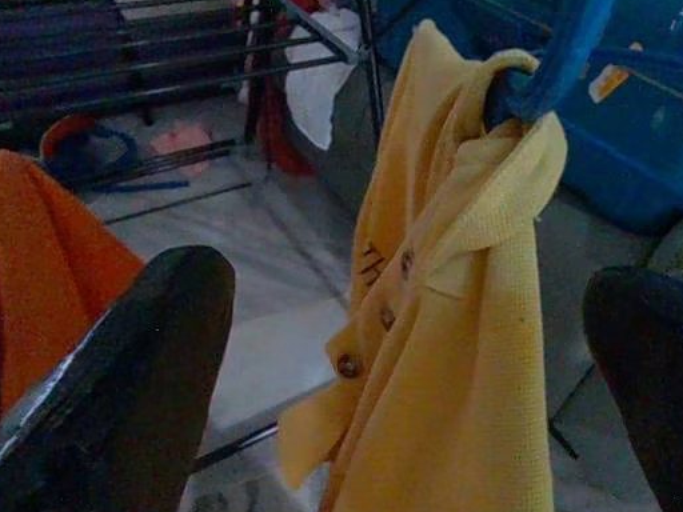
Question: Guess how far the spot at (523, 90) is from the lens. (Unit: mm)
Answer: 117

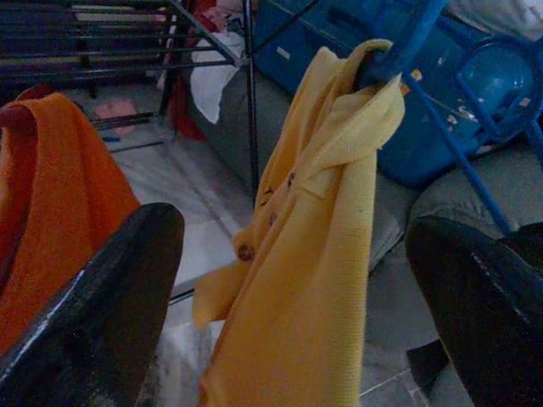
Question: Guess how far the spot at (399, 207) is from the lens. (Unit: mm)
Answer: 624

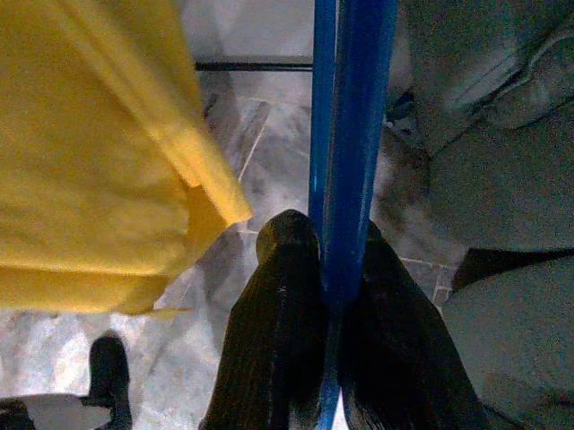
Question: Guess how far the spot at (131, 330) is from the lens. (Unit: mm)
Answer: 691

